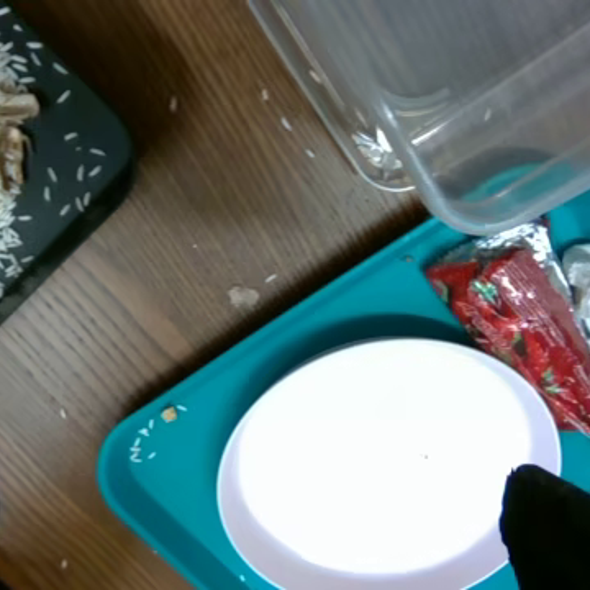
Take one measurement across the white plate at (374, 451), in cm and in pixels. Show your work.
Physical size ≈ 18.2 cm
Edge pixels: (222, 464), (559, 464)
Apparent size = 559 − 222 = 337 px
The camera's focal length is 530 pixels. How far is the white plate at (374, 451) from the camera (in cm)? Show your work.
Distance = focal length × physical size / apparent size = 530 × 18.2 / 337 = 28.6 cm
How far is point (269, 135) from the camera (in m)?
0.242
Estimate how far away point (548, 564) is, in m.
0.082
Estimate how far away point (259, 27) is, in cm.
22.6
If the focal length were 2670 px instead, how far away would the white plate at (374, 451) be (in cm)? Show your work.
Distance = focal length × physical size / apparent size = 2670 × 18.2 / 337 = 144.2 cm
